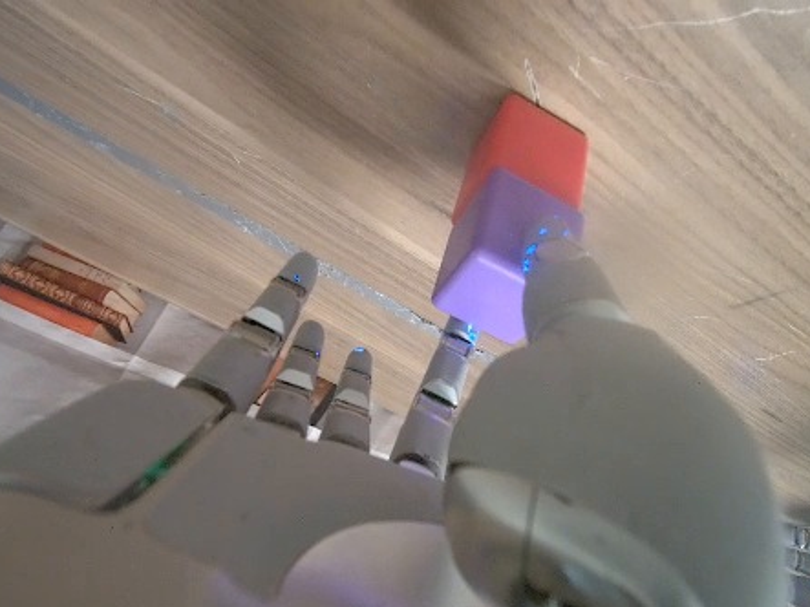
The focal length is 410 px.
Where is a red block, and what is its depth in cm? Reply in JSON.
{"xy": [532, 145], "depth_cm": 16.1}
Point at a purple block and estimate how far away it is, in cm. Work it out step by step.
Location: (479, 275)
Opposite edges: (466, 320), (541, 191)
Span in the image = sqrt((541 - 466)^2 + (320 - 191)^2) = 149 px
True span: about 5.2 cm
Depth = focal length * true span / span in the image = 410 * 5.2 / 149 = 14.3 cm
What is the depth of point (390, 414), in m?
0.604
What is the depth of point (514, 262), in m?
0.137
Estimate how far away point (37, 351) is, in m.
0.448
